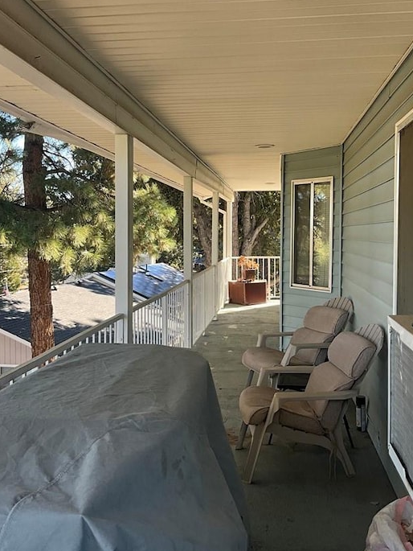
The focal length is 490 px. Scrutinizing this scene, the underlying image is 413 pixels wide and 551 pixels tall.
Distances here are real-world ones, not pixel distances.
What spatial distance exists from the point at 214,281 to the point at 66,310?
4028 millimetres

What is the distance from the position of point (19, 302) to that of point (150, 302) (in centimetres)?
880

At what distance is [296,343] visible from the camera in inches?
188

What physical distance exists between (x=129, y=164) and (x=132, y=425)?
2775 mm

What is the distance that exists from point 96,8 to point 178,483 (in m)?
2.09

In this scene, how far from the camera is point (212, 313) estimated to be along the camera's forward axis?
9.24 m

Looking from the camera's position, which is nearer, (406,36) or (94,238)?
(406,36)

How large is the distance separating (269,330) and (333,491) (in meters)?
5.15

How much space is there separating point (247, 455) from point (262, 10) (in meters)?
2.89

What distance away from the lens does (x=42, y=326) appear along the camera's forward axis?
9372 millimetres

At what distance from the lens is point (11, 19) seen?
6.83 ft

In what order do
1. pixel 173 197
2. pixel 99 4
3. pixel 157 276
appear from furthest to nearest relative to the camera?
1. pixel 173 197
2. pixel 157 276
3. pixel 99 4

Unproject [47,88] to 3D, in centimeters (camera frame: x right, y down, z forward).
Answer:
(-88, -103, 263)

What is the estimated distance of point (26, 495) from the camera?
1186mm

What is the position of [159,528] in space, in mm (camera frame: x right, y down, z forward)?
(-120, 646, 1285)

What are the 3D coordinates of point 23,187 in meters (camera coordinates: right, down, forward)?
(-3.45, -1.66, 9.10)

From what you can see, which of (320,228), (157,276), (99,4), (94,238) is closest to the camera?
(99,4)

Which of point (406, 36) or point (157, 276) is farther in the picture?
point (157, 276)

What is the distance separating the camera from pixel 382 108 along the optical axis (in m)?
3.62

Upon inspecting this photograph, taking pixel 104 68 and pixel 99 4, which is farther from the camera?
pixel 104 68

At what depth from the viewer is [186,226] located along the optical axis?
23.1 feet

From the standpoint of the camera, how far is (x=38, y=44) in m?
2.34

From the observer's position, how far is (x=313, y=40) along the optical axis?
2647 millimetres
